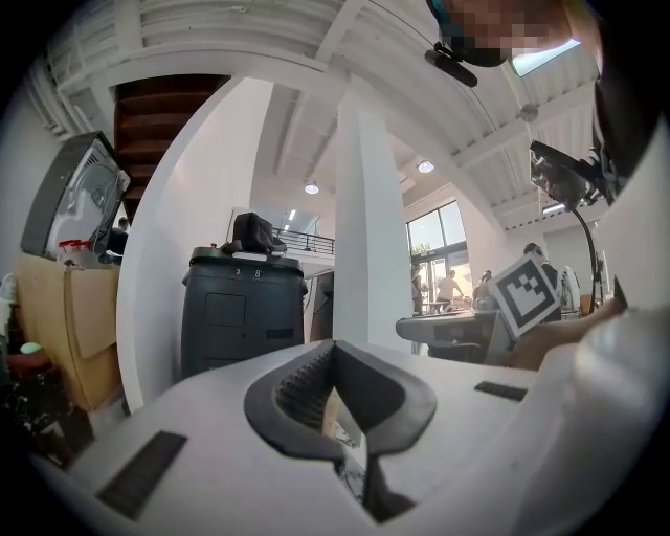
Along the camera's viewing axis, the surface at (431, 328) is sixteen centimetres out.
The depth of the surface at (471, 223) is four hundred twelve centimetres.
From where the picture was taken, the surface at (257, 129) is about one hundred sixty-seven centimetres away.
